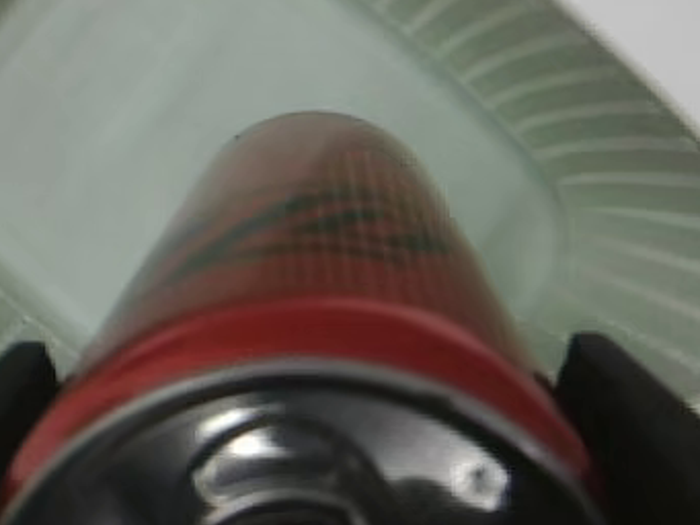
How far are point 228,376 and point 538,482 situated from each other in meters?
0.027

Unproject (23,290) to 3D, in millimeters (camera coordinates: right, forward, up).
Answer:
(-98, 301, -8)

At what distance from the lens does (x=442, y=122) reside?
30.3 cm

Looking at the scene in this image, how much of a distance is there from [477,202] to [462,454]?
0.752 ft

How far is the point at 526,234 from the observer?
0.310 m

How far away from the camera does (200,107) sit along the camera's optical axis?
300 mm

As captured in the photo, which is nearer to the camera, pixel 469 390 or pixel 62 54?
pixel 469 390

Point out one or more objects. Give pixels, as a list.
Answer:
- cola [310,240]

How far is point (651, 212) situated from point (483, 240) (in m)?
0.062

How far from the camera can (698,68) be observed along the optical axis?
316mm

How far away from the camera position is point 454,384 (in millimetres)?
85

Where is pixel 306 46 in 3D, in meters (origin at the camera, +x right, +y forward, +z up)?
(-0.013, 0.300, 0.065)

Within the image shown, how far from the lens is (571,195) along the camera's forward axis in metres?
0.295

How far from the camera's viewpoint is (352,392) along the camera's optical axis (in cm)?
8.4

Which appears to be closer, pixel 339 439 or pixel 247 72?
pixel 339 439

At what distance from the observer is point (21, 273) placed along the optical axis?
0.985ft

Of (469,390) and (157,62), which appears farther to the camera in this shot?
(157,62)
